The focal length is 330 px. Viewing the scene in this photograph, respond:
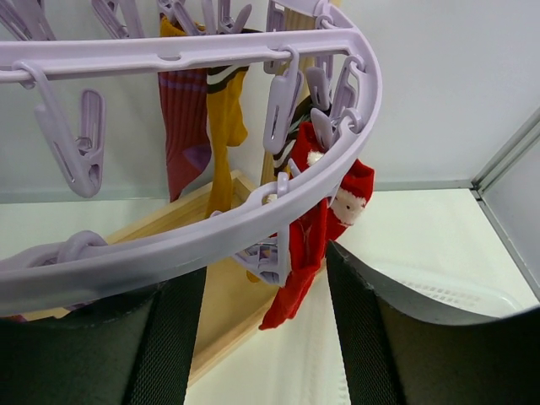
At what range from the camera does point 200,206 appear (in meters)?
0.571

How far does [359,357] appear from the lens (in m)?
0.091

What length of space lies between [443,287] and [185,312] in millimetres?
436

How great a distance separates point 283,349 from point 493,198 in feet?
1.884

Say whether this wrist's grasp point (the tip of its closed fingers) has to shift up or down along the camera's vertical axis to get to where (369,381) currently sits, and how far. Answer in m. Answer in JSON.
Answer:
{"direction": "down", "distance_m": 0.025}

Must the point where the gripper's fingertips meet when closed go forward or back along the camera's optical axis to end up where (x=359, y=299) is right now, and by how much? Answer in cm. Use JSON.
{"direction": "back", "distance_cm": 5.7}

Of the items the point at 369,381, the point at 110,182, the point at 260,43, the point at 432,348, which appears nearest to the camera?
the point at 432,348

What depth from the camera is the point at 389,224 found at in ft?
2.046

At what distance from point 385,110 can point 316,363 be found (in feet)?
1.341

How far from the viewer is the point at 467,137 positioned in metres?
0.625

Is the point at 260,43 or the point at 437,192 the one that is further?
the point at 437,192

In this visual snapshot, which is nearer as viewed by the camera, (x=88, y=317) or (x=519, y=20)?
(x=88, y=317)

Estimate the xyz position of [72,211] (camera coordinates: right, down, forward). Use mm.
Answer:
(-336, 14, 560)

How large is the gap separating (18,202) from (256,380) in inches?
19.37

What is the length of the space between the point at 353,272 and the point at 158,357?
0.061m

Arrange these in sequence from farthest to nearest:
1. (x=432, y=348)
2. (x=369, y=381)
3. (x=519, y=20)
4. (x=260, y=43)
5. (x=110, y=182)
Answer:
(x=110, y=182)
(x=519, y=20)
(x=260, y=43)
(x=369, y=381)
(x=432, y=348)

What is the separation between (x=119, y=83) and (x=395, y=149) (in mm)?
484

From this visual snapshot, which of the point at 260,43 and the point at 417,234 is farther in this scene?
the point at 417,234

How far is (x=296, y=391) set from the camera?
1.428 ft

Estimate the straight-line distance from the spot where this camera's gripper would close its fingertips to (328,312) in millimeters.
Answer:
398

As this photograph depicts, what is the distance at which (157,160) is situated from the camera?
0.567m

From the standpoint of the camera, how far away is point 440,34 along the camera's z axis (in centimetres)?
45.1

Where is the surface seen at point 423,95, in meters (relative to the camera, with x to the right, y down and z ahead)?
(0.252, -0.175, 0.532)

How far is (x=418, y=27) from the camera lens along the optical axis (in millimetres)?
440

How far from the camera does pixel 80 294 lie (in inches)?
3.16

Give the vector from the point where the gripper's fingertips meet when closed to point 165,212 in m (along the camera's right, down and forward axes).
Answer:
(-0.162, -0.007, 0.376)

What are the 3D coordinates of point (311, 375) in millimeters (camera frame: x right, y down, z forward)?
(59, 235, 449)
